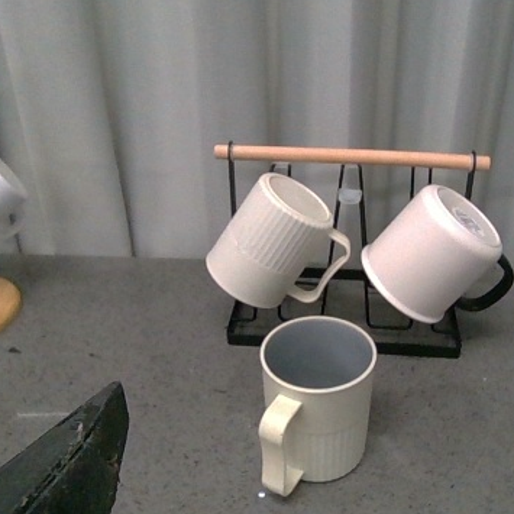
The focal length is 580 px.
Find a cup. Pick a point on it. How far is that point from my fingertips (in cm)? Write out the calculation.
Where the fingertips would meet: pixel (350, 398), depth ~ 10.0 cm
Cup: pixel (319, 356), depth ~ 45.8 cm
Ahead = object depth - fingertip depth = 45.8 - 10.0 = 35.8 cm
Right of the fingertips ~ 0.3 cm
Down from the fingertips ~ 4.7 cm
Straight-line distance = sqrt(ahead**2 + right**2 + down**2) = sqrt(35.8**2 + 0.3**2 + 4.7**2) = 36.1 cm
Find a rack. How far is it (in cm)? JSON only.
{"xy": [351, 297], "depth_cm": 63.5}
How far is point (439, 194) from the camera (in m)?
0.487
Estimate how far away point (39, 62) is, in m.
0.574
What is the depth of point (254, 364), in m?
0.541
